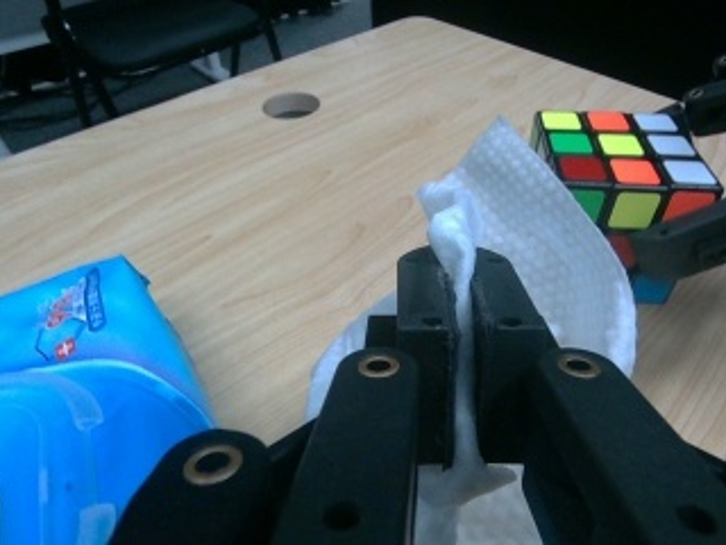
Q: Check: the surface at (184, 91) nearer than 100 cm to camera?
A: No
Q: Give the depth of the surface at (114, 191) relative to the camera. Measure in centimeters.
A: 35.6 cm
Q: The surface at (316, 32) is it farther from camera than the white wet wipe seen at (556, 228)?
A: Yes
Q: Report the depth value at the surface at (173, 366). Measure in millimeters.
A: 173 mm
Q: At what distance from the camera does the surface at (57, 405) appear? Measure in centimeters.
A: 15.6 cm
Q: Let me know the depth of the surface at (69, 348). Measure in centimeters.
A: 17.4 cm
